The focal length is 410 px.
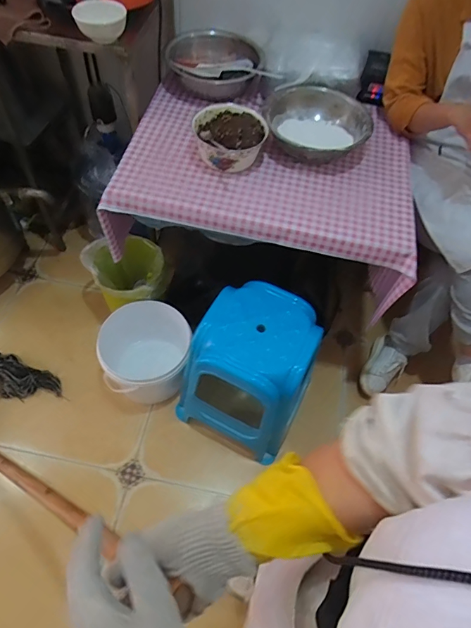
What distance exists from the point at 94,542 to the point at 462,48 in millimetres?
1294

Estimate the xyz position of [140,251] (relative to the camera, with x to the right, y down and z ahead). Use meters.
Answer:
(-0.308, -0.204, 1.330)

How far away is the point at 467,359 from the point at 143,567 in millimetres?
1119

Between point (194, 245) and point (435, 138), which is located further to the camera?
point (194, 245)

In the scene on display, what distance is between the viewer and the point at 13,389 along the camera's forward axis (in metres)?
1.293

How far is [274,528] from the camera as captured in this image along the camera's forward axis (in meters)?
0.352

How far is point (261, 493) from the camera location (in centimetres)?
36.4

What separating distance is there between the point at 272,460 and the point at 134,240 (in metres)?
0.812

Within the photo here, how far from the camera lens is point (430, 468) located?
278 millimetres

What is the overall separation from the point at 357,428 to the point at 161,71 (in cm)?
121.4

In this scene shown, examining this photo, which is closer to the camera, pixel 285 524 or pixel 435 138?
pixel 285 524

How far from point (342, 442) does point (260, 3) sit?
1.513 m

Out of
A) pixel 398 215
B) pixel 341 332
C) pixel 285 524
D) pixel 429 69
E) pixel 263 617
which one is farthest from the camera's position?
pixel 341 332

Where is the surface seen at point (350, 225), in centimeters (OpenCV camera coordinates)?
(26.1, -20.1, 92.3)

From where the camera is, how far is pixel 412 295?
124.7 centimetres

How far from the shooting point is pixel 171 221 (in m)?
0.953

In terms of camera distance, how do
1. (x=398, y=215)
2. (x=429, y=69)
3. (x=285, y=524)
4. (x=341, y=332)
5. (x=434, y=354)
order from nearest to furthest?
(x=285, y=524) → (x=398, y=215) → (x=429, y=69) → (x=434, y=354) → (x=341, y=332)

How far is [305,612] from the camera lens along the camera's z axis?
1.320ft

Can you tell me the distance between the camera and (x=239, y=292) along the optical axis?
1.062 metres

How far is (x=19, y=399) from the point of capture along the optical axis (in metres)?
1.289

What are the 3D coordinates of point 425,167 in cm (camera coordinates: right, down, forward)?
(52.6, -40.5, 112.6)

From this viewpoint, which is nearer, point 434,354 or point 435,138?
point 435,138

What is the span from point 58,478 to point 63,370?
331mm
